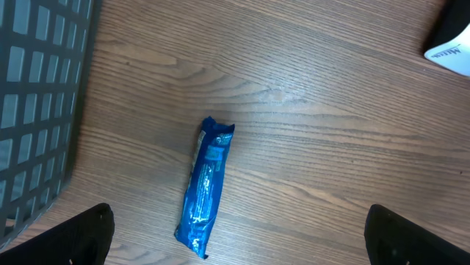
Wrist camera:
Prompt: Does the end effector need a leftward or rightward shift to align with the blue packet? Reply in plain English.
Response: My answer: left.

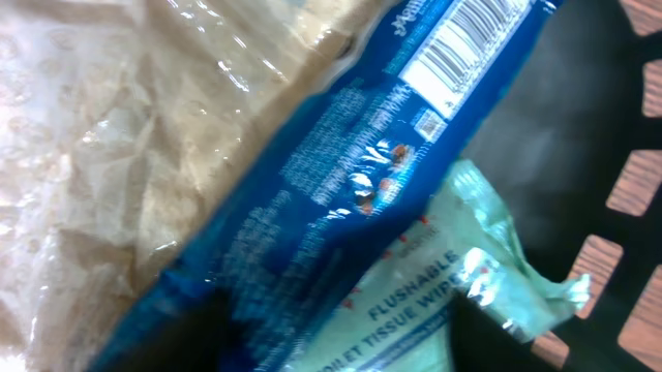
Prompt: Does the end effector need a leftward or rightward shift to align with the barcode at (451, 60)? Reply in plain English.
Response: My answer: right.

